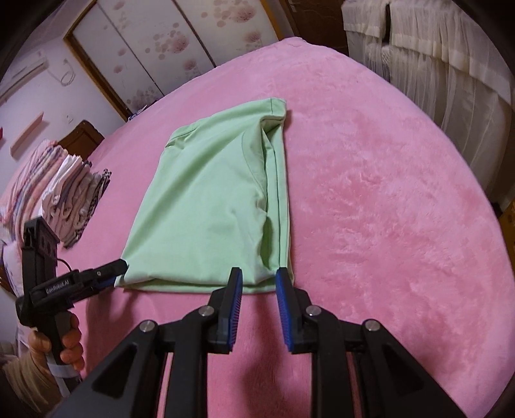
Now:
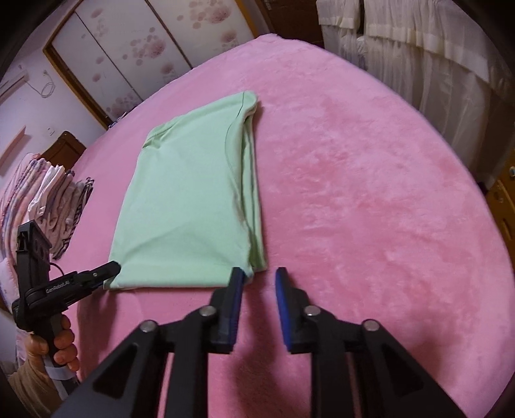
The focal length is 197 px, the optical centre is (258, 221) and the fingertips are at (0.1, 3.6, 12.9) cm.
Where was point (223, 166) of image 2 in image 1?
[248, 174]
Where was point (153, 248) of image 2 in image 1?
[169, 249]
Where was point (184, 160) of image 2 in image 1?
[210, 165]
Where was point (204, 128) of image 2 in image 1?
[232, 133]
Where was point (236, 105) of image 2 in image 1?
[265, 112]
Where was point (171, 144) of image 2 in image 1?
[195, 147]
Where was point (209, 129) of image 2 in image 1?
[235, 134]
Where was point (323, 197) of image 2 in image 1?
[355, 222]
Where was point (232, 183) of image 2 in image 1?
[256, 192]
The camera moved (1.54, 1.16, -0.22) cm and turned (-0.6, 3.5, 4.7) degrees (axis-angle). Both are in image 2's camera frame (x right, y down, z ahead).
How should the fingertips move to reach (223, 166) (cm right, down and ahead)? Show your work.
Match in image 1: (248, 174)
Lens distortion: too large to triangulate
Estimated depth: about 19.1 cm
Right of the camera: about -3.6 cm
Down from the camera: about -5.6 cm
Offset = (right, down, depth) - fingertips = (-3.6, -5.6, 19.1) - (0.1, 3.6, 12.9) = (-3.7, -9.2, 6.2) cm
Between the fingers? no
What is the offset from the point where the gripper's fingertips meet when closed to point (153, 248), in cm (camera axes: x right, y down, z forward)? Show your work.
Match in image 1: (169, 249)
Lens distortion: too large to triangulate
Estimated depth: about 18.4 cm
Right of the camera: about -11.0 cm
Down from the camera: about 2.8 cm
Offset = (right, down, depth) - fingertips = (-11.0, 2.8, 18.4) - (0.1, 3.6, 12.9) = (-11.1, -0.8, 5.5) cm
Between the fingers? no
